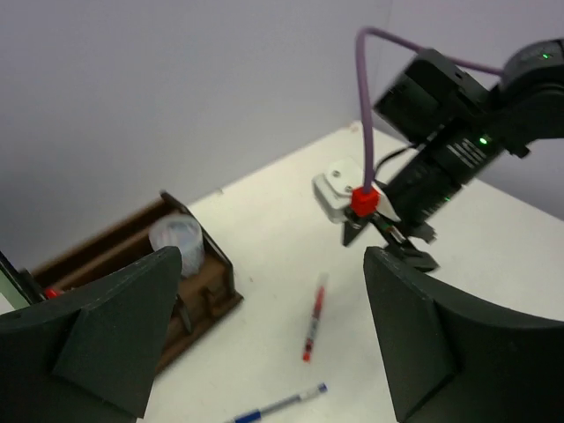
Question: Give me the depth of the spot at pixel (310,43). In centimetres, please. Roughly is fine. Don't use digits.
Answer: sixty-five centimetres

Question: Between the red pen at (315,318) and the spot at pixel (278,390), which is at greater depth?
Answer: the red pen at (315,318)

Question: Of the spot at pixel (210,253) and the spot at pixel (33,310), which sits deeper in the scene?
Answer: the spot at pixel (210,253)

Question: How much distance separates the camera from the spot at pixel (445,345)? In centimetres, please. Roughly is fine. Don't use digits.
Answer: eight centimetres

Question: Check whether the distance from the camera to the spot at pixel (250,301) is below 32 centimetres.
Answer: no

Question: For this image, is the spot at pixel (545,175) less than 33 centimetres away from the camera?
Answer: no

